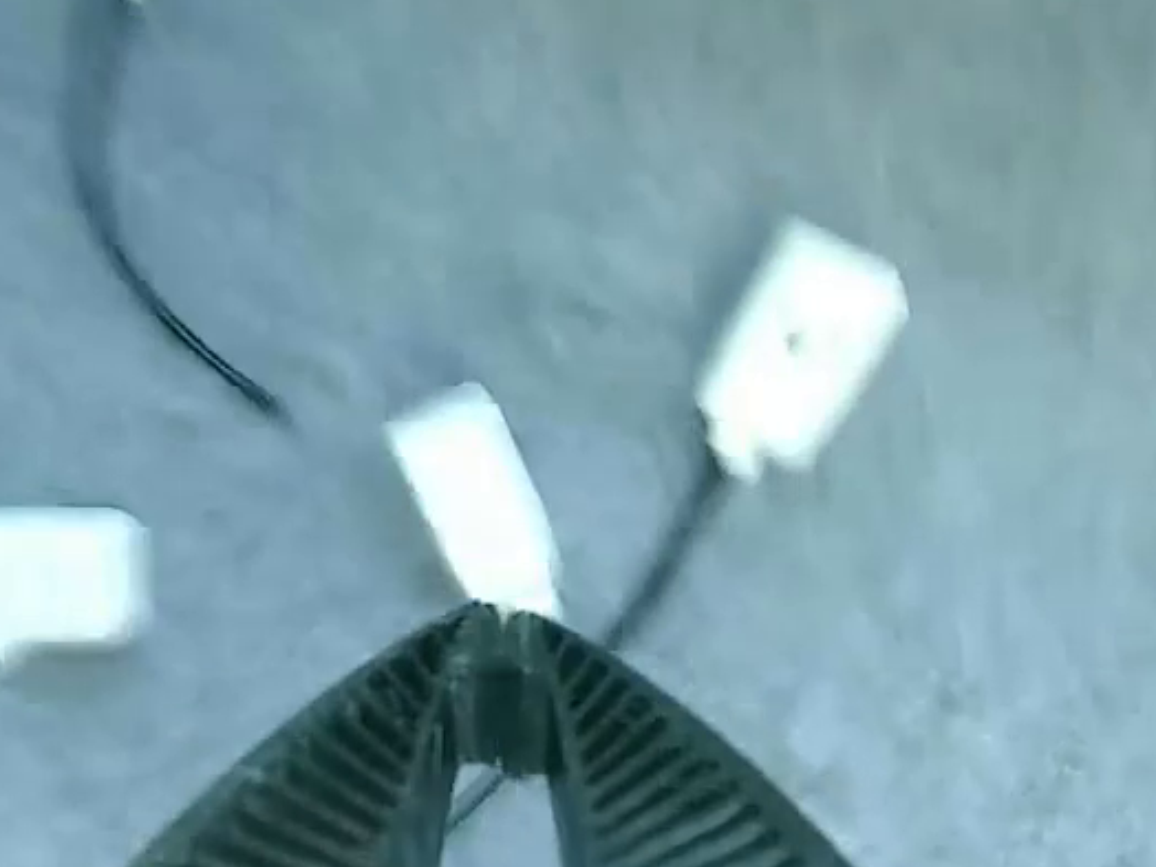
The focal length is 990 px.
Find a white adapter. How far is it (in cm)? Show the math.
Location: (475, 490)
Opposite edges: (433, 536), (536, 489)
Span in the image = sqrt((536 - 433)^2 + (536 - 489)^2) = 113 px
Physical span ≈ 2.8 cm
Depth = focal length * physical span / span in the image = 990 * 2.8 / 113 = 24.5 cm
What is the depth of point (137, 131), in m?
0.250
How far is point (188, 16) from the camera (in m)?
0.247
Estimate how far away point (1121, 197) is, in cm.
24.2
